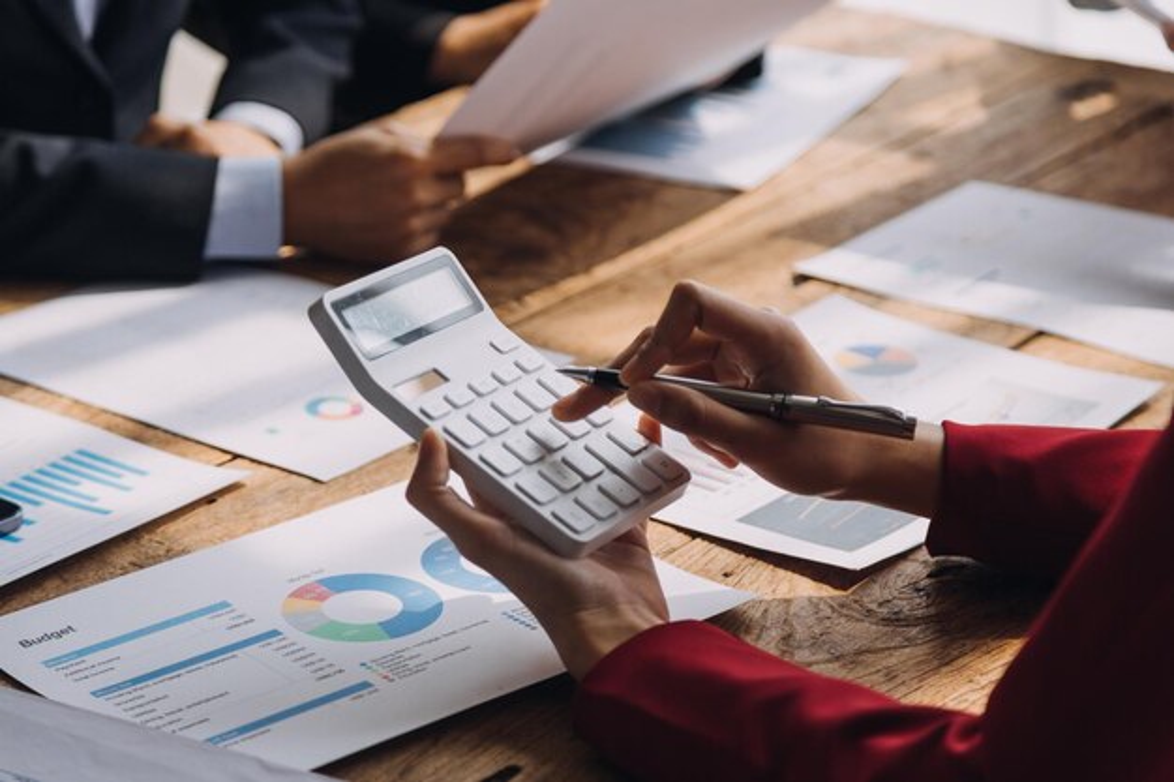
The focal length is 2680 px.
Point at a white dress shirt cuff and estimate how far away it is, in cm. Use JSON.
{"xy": [246, 210], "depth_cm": 149.1}
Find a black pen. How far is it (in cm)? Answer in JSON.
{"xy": [773, 404], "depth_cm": 112.3}
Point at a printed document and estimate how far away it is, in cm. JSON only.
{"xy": [904, 387], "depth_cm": 131.1}
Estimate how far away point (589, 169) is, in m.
1.655
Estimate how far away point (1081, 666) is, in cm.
92.9
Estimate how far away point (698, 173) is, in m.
1.633
